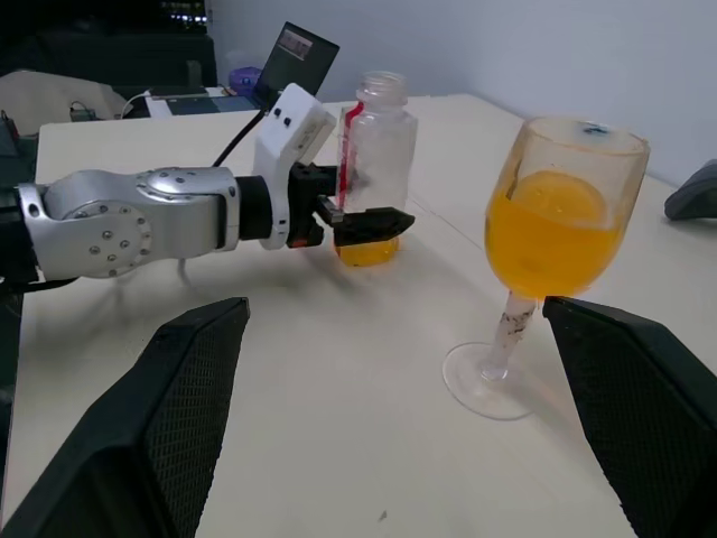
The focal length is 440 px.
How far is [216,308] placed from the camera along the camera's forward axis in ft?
0.293

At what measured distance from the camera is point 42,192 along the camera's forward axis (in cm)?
26.3

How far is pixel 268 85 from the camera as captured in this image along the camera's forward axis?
1.107 m

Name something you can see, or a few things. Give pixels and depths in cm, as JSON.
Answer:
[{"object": "little orange drink", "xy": [369, 252], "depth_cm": 39.8}]

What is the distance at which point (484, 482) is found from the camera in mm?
246

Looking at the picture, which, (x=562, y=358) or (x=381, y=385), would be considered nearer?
(x=562, y=358)

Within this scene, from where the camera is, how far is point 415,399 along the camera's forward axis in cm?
28.9

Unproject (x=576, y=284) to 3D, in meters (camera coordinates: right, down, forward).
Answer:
(0.119, 0.006, 0.234)

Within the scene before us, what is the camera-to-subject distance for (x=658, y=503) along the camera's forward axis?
6.7 cm

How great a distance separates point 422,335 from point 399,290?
0.055m

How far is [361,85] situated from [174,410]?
32.5 cm

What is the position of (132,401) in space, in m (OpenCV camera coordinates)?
(-0.031, 0.018, 0.061)

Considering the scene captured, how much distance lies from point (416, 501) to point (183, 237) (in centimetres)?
22.3

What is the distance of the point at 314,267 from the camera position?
39.4 centimetres

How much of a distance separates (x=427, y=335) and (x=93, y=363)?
0.233m

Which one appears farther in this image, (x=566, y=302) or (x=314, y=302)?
(x=314, y=302)

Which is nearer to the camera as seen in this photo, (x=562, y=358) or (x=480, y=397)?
(x=562, y=358)

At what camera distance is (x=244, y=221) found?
328 mm
